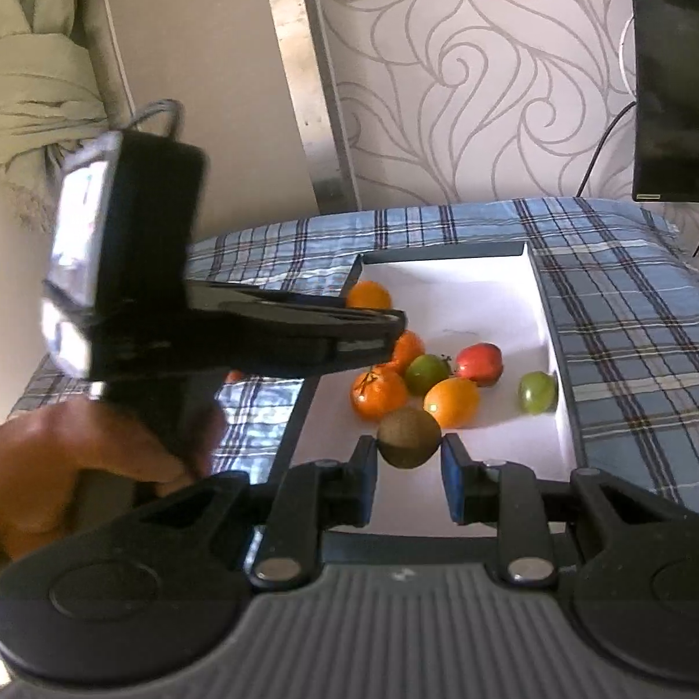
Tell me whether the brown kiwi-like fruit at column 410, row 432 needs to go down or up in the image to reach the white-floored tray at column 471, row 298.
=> up
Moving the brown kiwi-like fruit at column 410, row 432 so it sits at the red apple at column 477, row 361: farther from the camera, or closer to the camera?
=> farther
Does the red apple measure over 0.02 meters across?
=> yes
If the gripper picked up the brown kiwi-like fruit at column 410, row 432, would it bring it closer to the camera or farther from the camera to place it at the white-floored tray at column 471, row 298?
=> farther
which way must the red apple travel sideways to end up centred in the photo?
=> left
